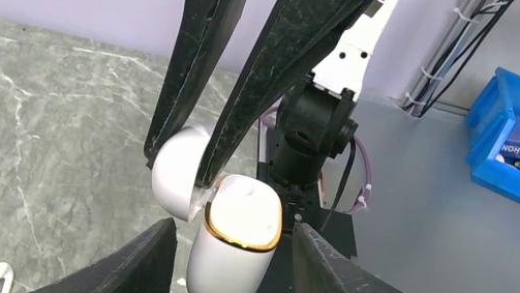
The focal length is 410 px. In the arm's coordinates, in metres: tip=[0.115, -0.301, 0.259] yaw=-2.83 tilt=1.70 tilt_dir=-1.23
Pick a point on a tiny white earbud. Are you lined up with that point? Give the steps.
Tiny white earbud: pixel (1, 272)
Spot straight below the gripper: (233, 230)
Error right in the image ≈ -0.173 m
Error up in the image ≈ 0.110 m, ignoring height (the point only appears below the landing spot because of the viewpoint)
Image right, in the arm's axes = (cos(yaw), sin(yaw)) = (cos(-2.83), sin(-2.83)) = (-0.952, -0.307)
Image up, in the arm's axes = (-sin(yaw), cos(yaw)) = (0.307, -0.952)
Move = error right × image right + error up × image up = -0.173 × (-0.952, -0.307) + 0.110 × (0.307, -0.952) = (0.198, -0.052) m
Target = tip + move = (0.115, -0.301) + (0.198, -0.052) = (0.313, -0.353) m
Distance to move = √(0.198² + (-0.052)²) = 0.205 m
Lined up (within 0.02 m)? 0.205 ≥ 0.02, so no
